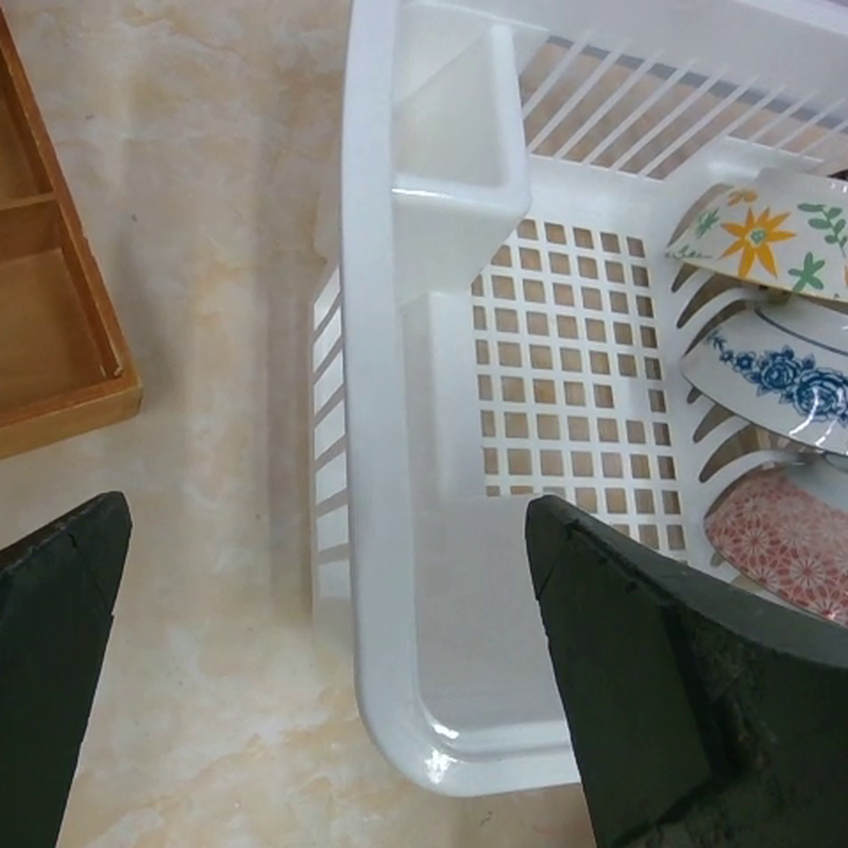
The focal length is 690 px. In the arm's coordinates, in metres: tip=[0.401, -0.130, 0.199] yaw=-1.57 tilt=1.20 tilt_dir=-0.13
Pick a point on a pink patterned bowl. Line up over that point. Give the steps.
Pink patterned bowl: at (795, 529)
Spot straight below the gripper: (214, 582)
Offset right in the image ≈ 0.267 m
Offset up in the image ≈ 0.025 m
Image right, in the arm's axes = (cos(yaw), sin(yaw)) = (cos(-1.57), sin(-1.57)) = (0.001, -1.000)
Image up, in the arm's axes = (-sin(yaw), cos(yaw)) = (1.000, 0.001)
Move = offset right × image right + offset up × image up = 0.267 × (0.001, -1.000) + 0.025 × (1.000, 0.001) = (0.025, -0.267) m
New position = tip + move = (0.401, -0.130) + (0.025, -0.267) = (0.426, -0.397) m
Length of the move = √(0.025² + (-0.267)²) = 0.268 m
Lined up already (within 0.02 m)? 0.268 ≥ 0.02, so no
